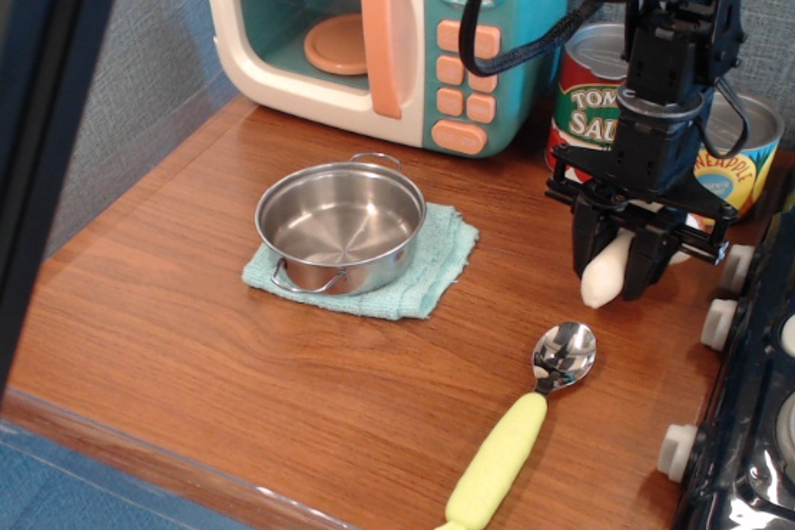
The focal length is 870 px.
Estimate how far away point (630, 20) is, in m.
0.40
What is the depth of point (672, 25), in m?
0.39
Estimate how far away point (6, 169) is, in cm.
15.4
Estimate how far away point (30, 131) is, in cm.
15.5
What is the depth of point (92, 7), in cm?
15.4
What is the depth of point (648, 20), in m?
0.39
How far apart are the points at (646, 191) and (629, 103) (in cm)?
4.7
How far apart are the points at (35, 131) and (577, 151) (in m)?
0.35
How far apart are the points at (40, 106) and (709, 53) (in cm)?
31.7
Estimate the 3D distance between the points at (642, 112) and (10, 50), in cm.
31.8
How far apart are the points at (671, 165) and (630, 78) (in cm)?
4.9
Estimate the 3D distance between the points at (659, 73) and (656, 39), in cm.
1.5
